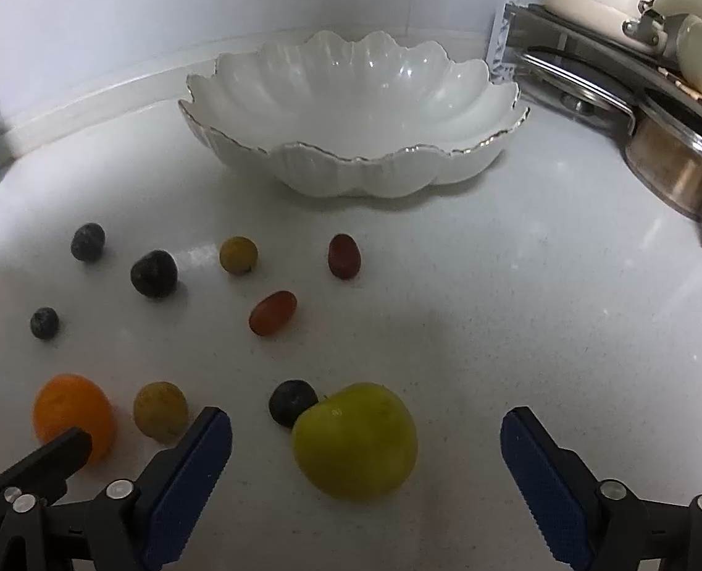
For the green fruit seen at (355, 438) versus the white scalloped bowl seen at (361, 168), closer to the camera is the green fruit.
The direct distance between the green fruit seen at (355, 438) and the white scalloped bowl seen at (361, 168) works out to 141 millimeters.
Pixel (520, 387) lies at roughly 179 millimeters from the camera.
